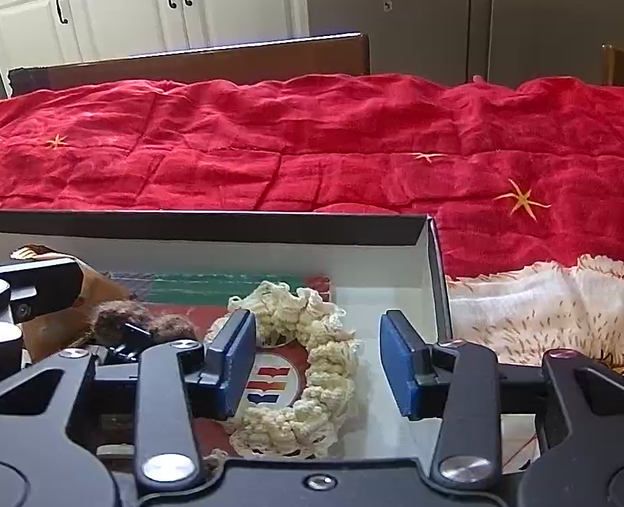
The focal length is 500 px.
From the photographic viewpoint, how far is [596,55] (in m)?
1.062

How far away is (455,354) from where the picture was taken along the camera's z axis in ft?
0.315

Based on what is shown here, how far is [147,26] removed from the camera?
1537 millimetres

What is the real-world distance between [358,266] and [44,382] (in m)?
0.159

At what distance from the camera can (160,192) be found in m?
0.304

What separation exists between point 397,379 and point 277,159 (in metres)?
0.236

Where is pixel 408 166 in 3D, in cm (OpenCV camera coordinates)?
(6.0, -5.3, 30.5)

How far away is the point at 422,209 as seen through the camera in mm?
274

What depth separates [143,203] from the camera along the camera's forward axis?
0.297 meters

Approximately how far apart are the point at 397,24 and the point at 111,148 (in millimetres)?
962

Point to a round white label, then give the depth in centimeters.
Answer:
[271,385], 19.1 centimeters

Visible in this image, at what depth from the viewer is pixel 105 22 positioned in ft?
5.050

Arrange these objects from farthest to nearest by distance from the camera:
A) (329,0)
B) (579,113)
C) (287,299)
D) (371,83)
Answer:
(329,0)
(371,83)
(579,113)
(287,299)

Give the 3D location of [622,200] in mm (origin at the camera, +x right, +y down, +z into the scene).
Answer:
(182, -26, 255)

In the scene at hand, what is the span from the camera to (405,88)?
378mm

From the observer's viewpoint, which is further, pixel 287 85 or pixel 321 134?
pixel 287 85

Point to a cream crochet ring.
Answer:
[315, 369]

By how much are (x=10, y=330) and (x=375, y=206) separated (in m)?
0.215

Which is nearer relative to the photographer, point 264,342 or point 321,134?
point 264,342
